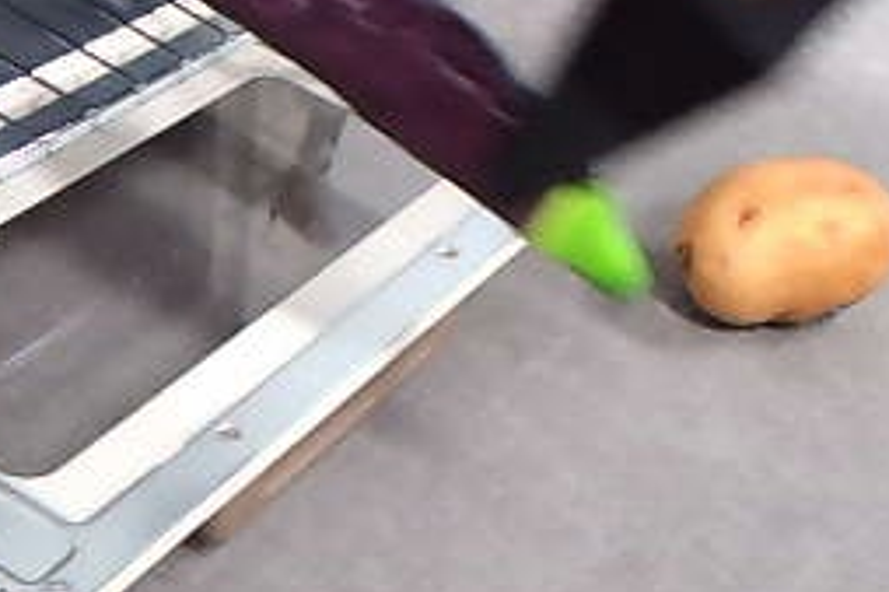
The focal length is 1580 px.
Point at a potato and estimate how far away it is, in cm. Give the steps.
Location: (792, 243)
Edges: (785, 155), (797, 323)
Size in pixels = √((797 − 785)² + (323 − 155)²) = 168 px
Physical size ≈ 6.3 cm
Depth = focal length × physical size ÷ size in pixels = 1580 × 6.3 ÷ 168 = 59.2 cm
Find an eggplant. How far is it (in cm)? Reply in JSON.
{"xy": [337, 5], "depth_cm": 40.1}
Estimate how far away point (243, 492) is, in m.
0.488
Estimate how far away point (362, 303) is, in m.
0.510
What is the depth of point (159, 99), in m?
0.570
